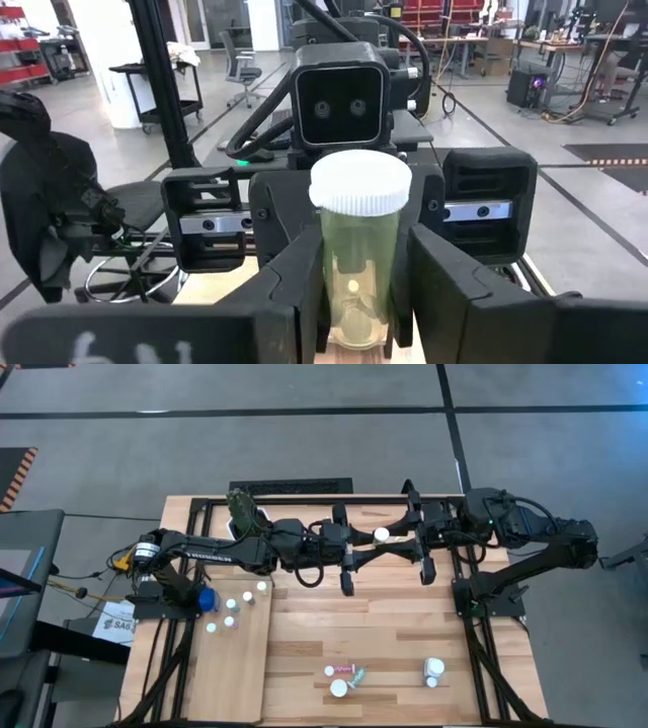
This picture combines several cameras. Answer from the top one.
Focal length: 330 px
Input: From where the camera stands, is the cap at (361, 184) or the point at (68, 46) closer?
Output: cap at (361, 184)
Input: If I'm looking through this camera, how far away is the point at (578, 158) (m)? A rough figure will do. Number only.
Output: 3.3
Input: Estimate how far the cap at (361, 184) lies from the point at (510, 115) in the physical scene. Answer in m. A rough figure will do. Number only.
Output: 5.4
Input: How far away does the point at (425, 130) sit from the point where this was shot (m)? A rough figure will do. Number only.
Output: 1.1
